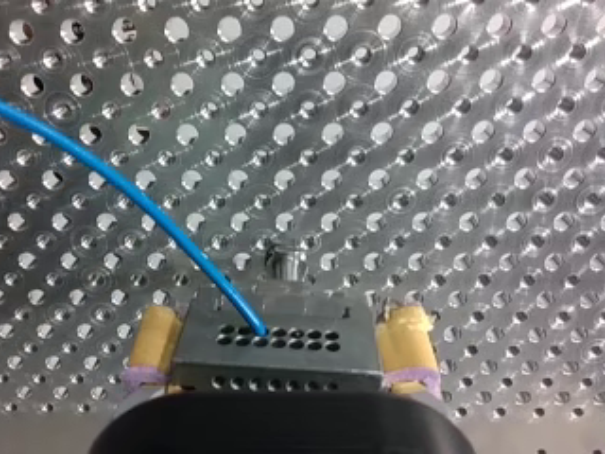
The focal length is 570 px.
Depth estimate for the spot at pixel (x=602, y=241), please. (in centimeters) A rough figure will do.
About 27 cm
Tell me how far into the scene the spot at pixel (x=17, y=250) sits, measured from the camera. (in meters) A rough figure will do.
About 0.27 m
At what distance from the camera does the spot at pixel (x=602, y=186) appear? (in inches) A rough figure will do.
About 10 in
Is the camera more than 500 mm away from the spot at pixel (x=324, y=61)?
No
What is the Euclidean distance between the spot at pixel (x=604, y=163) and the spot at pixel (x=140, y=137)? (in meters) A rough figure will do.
About 0.20 m
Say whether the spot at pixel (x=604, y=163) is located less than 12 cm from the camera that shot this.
No
